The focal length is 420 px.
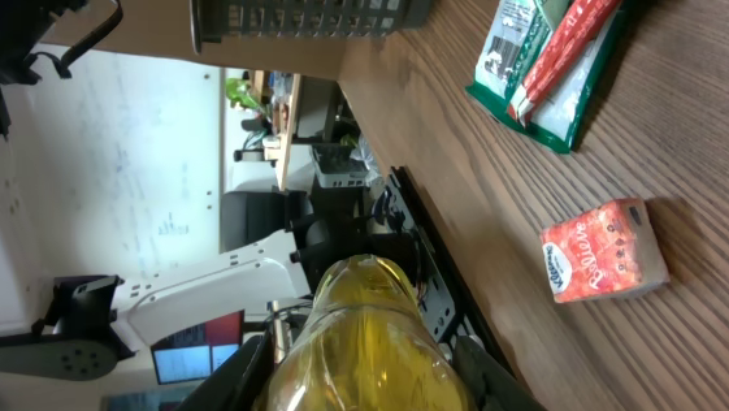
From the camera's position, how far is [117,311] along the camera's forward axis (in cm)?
40.1

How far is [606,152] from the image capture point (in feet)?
0.941

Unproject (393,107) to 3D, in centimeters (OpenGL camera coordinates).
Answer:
(4.3, 14.9, -63.8)

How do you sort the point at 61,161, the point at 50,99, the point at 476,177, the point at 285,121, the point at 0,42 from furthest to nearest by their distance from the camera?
the point at 61,161, the point at 50,99, the point at 285,121, the point at 476,177, the point at 0,42

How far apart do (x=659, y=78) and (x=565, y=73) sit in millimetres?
61

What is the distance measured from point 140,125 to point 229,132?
1.744 feet

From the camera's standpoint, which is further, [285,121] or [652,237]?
[285,121]

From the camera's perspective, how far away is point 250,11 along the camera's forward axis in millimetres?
452

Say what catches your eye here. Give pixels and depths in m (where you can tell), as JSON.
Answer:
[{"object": "clear yellow plastic bottle", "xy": [361, 353]}, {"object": "small red carton", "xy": [601, 252], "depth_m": 0.262}]

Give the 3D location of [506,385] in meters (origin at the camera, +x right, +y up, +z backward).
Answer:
(0.023, -0.030, -0.069)

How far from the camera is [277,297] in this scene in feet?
1.395

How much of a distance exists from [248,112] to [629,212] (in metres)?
2.549

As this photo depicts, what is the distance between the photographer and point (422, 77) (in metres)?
0.544

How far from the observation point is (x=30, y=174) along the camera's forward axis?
266.3cm

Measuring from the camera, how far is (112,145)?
264.5 centimetres

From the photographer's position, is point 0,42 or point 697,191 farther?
point 0,42

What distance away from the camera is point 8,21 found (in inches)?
10.06

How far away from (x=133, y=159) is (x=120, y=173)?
14.6 cm
